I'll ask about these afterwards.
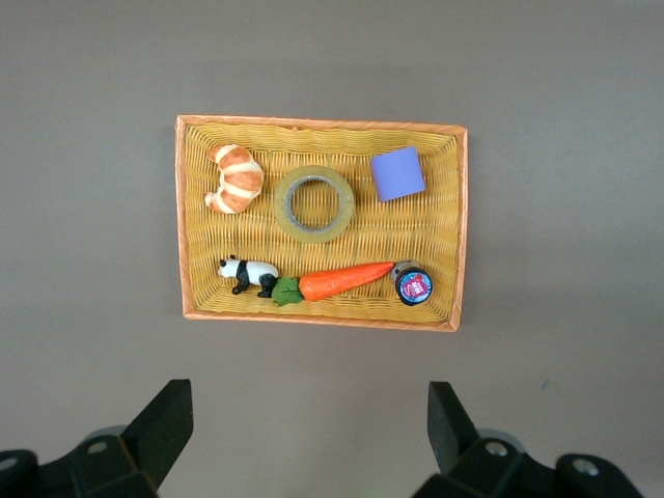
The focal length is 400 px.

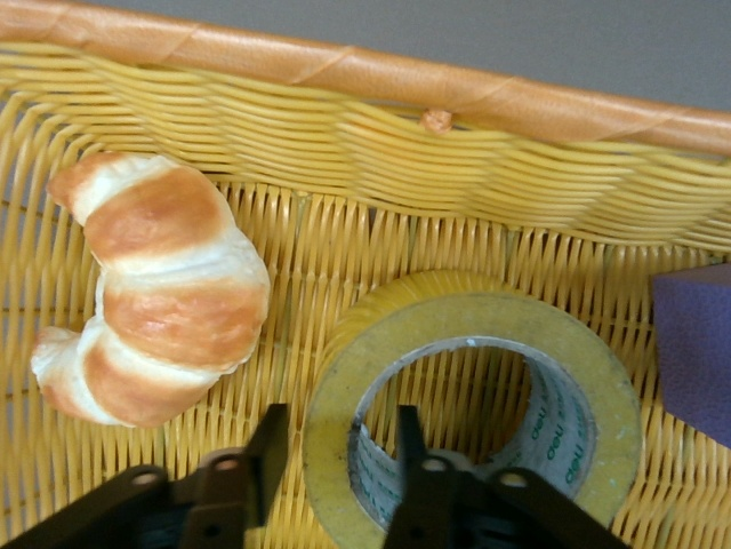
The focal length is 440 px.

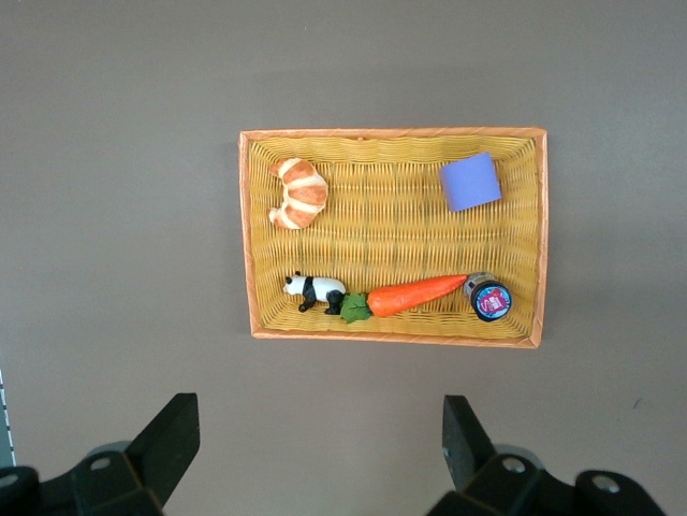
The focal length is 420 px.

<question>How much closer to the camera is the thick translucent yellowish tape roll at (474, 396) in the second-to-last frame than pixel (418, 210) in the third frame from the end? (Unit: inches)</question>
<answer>16.1 inches</answer>
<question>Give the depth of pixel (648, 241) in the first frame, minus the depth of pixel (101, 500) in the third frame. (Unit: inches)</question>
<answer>20.4 inches</answer>
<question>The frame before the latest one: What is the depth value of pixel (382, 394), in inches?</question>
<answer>7.7 inches</answer>
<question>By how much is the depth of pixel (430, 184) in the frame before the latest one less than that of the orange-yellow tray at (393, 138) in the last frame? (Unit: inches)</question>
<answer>14.8 inches</answer>
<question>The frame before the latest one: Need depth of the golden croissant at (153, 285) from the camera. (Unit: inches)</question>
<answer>5.4 inches</answer>
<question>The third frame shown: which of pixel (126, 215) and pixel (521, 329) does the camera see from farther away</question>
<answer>pixel (126, 215)</answer>
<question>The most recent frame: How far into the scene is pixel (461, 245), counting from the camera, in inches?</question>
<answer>23.5 inches</answer>
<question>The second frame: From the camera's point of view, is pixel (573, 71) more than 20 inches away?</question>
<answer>no</answer>
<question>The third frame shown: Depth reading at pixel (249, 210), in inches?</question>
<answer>22.5 inches</answer>
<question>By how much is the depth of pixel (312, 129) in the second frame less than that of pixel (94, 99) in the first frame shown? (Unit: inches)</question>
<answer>18.2 inches</answer>
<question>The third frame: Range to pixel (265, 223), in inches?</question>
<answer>23.6 inches</answer>
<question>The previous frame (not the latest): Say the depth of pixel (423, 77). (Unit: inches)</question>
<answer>4.7 inches</answer>
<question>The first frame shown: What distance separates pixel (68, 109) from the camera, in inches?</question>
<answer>23.8 inches</answer>
